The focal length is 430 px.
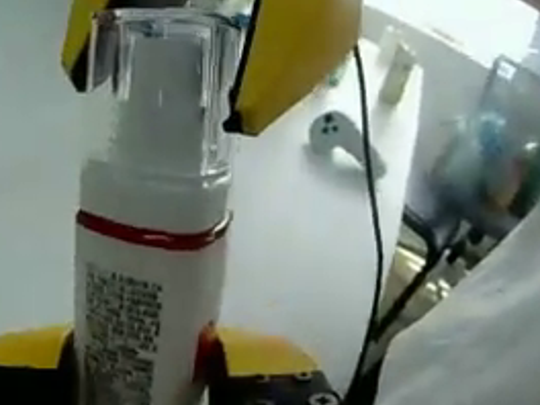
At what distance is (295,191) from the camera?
0.513 m

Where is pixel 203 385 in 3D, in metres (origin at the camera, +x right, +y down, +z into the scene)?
(-0.013, 0.044, 0.097)

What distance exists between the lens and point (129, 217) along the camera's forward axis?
7.7cm

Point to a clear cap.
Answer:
[162, 86]

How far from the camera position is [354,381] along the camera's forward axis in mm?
321

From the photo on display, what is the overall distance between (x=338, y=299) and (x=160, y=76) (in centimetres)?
34.5

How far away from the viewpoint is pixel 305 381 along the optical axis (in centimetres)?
9.0

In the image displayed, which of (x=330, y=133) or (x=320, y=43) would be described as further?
(x=330, y=133)

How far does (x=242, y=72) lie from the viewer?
0.259ft

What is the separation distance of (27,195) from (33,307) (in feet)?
0.398

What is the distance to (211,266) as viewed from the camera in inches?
3.41

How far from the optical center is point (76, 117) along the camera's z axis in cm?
45.5

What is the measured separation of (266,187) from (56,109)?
26.4 centimetres

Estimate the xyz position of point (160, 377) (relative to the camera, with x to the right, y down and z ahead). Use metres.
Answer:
(-0.022, 0.039, 0.088)

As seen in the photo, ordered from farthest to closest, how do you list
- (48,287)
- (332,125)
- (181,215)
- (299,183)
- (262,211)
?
(332,125), (299,183), (262,211), (48,287), (181,215)

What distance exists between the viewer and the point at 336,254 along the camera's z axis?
443 mm

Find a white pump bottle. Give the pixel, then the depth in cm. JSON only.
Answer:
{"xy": [138, 316], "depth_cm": 8.2}

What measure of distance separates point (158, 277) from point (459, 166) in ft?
4.918

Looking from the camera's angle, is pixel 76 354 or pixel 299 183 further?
pixel 299 183
